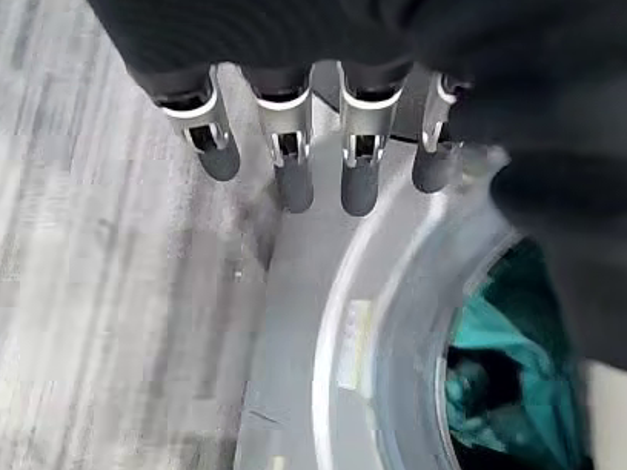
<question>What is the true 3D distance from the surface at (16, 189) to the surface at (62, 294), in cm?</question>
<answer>Roughly 12 cm</answer>
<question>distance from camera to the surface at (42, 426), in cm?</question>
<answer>Roughly 52 cm</answer>
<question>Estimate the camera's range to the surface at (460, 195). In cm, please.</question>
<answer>Roughly 41 cm</answer>
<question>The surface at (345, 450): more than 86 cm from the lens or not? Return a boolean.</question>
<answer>False</answer>
